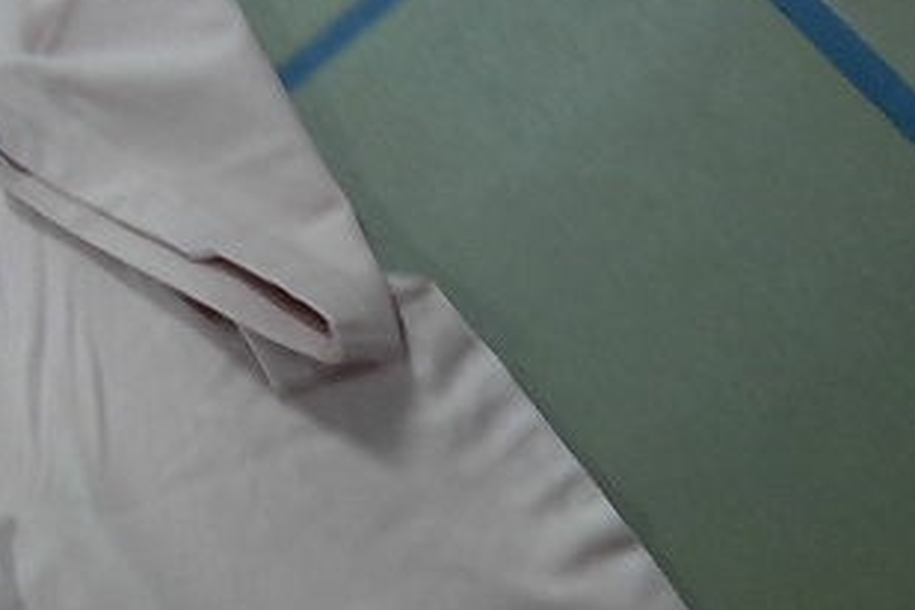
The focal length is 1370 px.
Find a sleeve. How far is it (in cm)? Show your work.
Location: (131, 114)
Endpoints: (23, 203), (268, 64)
Size in the image = √((268 - 23)² + (203 - 64)²) = 282 px
Actual size ≈ 9.1 cm
Depth = focal length × actual size / size in the image = 1370 × 9.1 / 282 = 44.2 cm
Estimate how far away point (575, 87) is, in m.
0.39
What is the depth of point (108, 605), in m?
0.39
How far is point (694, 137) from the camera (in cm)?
37.5
